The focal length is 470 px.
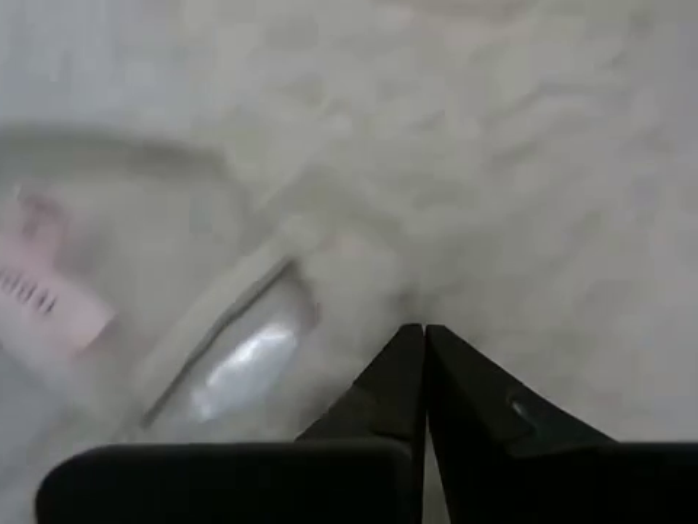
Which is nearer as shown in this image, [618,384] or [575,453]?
[575,453]

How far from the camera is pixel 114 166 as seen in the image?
0.119 m

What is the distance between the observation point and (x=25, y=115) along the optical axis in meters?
0.117

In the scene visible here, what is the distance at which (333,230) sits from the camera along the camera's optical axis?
12.1 cm

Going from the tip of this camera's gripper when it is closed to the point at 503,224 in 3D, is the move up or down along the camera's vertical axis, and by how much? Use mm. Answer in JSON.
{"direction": "up", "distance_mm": 30}

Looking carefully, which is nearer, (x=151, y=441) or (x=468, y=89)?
(x=151, y=441)

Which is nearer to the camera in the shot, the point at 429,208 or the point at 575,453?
the point at 575,453

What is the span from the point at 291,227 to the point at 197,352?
0.121 ft

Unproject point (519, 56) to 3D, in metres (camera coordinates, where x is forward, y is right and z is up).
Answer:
(0.149, 0.055, 0.067)

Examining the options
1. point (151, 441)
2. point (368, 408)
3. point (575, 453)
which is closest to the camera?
point (575, 453)

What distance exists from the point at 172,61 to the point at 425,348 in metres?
0.103

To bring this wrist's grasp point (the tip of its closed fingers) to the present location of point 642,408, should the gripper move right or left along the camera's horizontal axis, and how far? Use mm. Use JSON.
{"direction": "right", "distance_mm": 59}

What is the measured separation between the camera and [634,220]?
0.136 metres

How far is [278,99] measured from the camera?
0.432ft

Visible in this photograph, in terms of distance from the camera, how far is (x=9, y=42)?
12.5 centimetres

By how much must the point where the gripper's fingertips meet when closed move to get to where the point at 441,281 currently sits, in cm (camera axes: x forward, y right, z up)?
(1.2, 0.7, 1.5)

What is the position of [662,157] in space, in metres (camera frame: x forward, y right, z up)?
(0.145, 0.101, 0.034)

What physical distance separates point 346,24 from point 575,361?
0.385ft

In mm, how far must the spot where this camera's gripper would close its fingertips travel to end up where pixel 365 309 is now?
17

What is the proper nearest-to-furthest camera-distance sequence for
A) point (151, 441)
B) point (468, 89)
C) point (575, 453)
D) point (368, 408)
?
1. point (575, 453)
2. point (368, 408)
3. point (151, 441)
4. point (468, 89)

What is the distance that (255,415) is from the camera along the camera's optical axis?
4.09 inches

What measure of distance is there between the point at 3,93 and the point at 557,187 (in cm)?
14.7

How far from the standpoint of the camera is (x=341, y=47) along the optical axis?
140mm

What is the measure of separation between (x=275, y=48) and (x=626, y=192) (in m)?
0.113

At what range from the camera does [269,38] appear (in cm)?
13.7

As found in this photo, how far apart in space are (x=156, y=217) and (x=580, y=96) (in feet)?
0.433

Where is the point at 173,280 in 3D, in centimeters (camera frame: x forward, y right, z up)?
(11.2, -4.1, -0.4)
